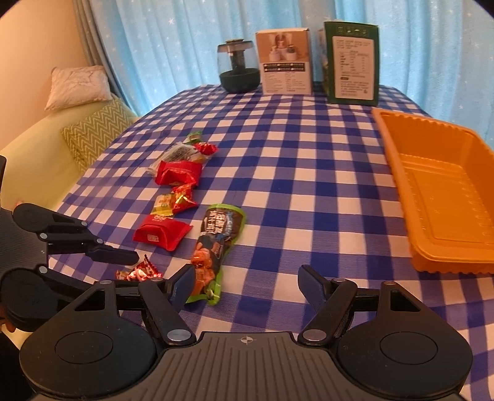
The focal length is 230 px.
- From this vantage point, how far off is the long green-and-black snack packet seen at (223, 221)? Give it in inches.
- About 9.5 inches
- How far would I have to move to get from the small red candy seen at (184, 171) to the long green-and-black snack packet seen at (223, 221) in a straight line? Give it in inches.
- About 4.6 inches
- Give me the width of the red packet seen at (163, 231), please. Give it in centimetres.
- About 3.5 centimetres
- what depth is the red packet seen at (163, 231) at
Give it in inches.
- About 9.4 inches
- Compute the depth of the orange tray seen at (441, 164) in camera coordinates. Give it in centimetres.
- About 27.4 centimetres
